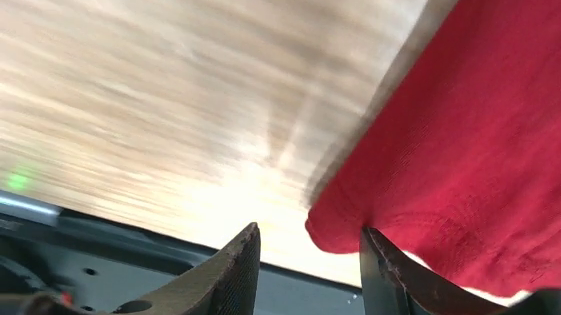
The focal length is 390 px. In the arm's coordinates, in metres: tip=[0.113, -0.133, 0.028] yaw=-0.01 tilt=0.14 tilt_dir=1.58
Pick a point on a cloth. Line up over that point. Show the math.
Cloth: pixel (496, 166)
Going straight down, the gripper lands at: (312, 198)
Error right in the picture ≈ 0.070 m
Error up in the picture ≈ 0.022 m
Picture right, in the arm's axes = (cos(yaw), sin(yaw)) = (cos(-0.01), sin(-0.01)) = (1.000, -0.010)
Picture up, in the arm's axes = (-sin(yaw), cos(yaw)) = (0.010, 1.000)
Move = error right * picture right + error up * picture up = 0.070 * (1.000, -0.010) + 0.022 * (0.010, 1.000) = (0.070, 0.021) m
New position = tip + move = (0.113, -0.133) + (0.070, 0.021) = (0.183, -0.112) m
Length of the move = sqrt(0.070^2 + 0.021^2) = 0.073 m
Already lined up (within 0.02 m)? 0.073 >= 0.02, so no
